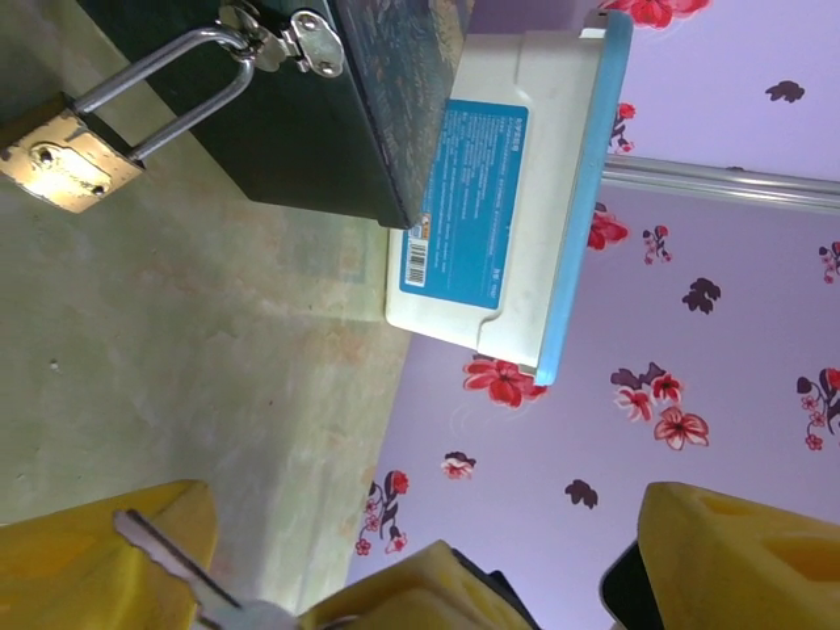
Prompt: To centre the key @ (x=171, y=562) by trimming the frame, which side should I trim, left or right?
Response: Right

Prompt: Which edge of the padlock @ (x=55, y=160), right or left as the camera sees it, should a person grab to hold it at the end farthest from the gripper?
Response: Left

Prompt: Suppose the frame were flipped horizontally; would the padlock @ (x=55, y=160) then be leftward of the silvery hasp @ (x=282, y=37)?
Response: No

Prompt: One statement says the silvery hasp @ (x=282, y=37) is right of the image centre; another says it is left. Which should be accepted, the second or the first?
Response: The second

